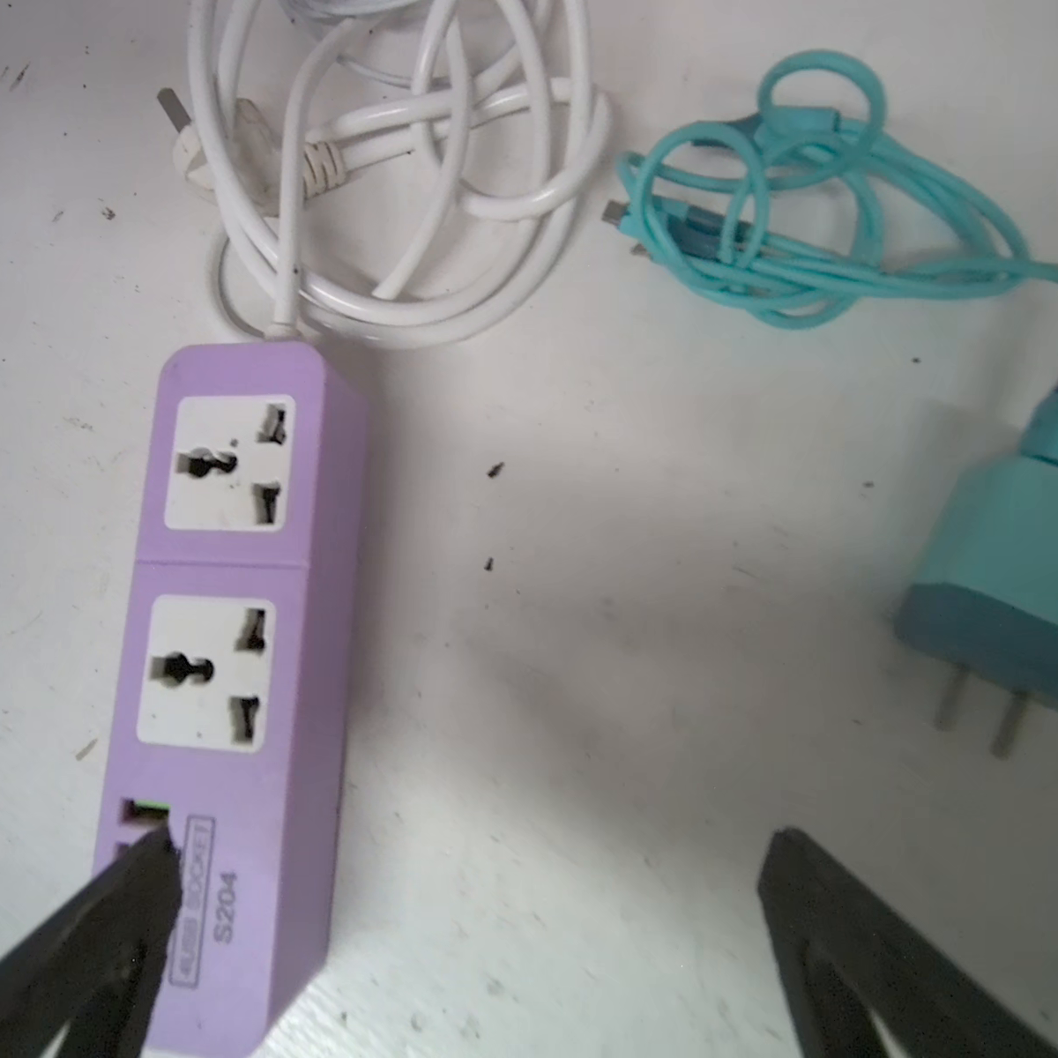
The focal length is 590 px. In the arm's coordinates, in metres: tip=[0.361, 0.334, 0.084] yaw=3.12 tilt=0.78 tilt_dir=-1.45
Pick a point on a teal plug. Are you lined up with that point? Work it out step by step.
Teal plug: at (1045, 597)
Where the gripper would land, going straight down: (511, 806)
Offset right in the picture: about 0.121 m
Offset up in the picture: about 0.046 m
Picture right, in the arm's axes = (cos(yaw), sin(yaw)) = (cos(3.12), sin(3.12)) = (-1.000, 0.022)
Picture up, in the arm's axes = (-sin(yaw), cos(yaw)) = (-0.022, -1.000)
Move = offset right * picture right + offset up * picture up = 0.121 * (-1.000, 0.022) + 0.046 * (-0.022, -1.000) = (-0.122, -0.043) m
New position = tip + move = (0.361, 0.334) + (-0.122, -0.043) = (0.239, 0.291) m
Length of the move = sqrt((-0.122)^2 + (-0.043)^2) = 0.129 m
Lined up (within 0.02 m)? 0.129 >= 0.02, so no
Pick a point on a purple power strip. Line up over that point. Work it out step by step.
Purple power strip: at (227, 740)
Where the gripper would land, going straight down: (511, 806)
Offset right in the picture: about -0.065 m
Offset up in the picture: about 0.017 m
Picture right, in the arm's axes = (cos(yaw), sin(yaw)) = (cos(3.12), sin(3.12)) = (-1.000, 0.022)
Picture up, in the arm's axes = (-sin(yaw), cos(yaw)) = (-0.022, -1.000)
Move = offset right * picture right + offset up * picture up = -0.065 * (-1.000, 0.022) + 0.017 * (-0.022, -1.000) = (0.065, -0.018) m
New position = tip + move = (0.361, 0.334) + (0.065, -0.018) = (0.426, 0.316) m
Length of the move = sqrt(0.065^2 + (-0.018)^2) = 0.067 m
Lined up before the move (within 0.02 m)? 0.067 >= 0.02, so no
